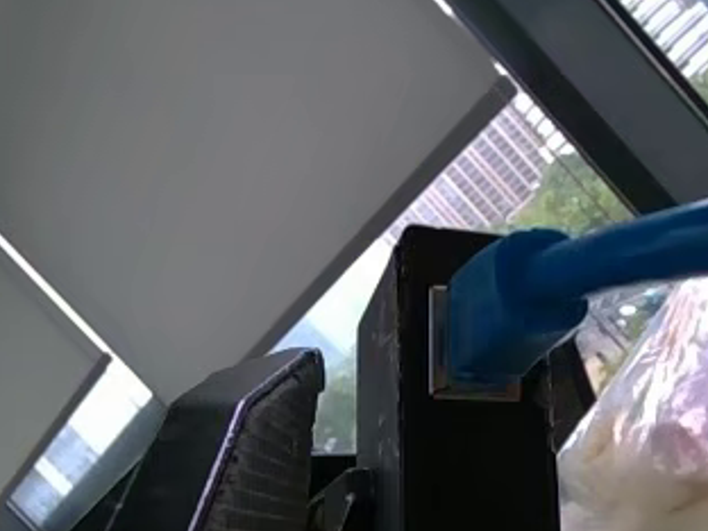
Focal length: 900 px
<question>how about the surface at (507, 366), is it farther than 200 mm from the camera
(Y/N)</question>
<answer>N.</answer>
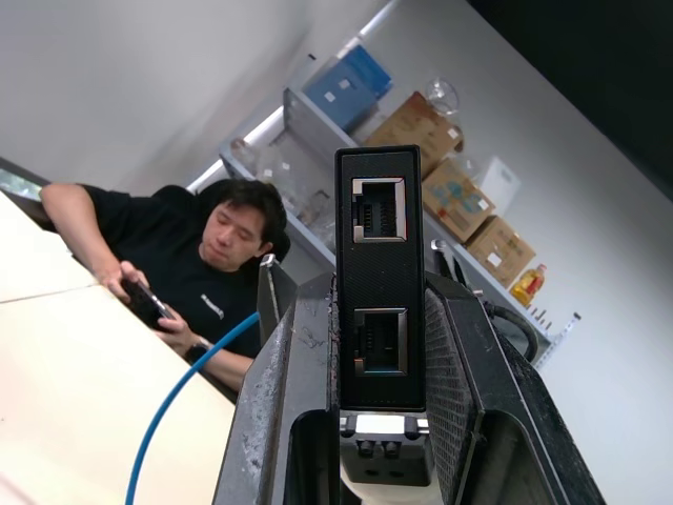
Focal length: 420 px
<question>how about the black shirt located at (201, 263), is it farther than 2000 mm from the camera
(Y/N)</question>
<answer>N.</answer>
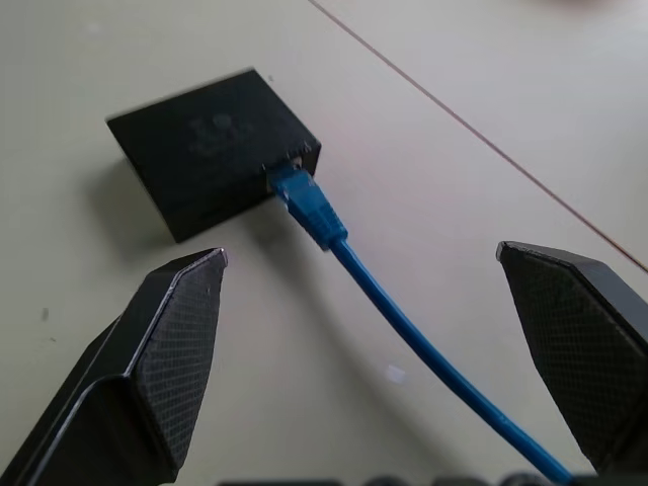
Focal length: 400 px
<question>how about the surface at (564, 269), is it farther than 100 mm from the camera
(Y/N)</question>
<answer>N.</answer>
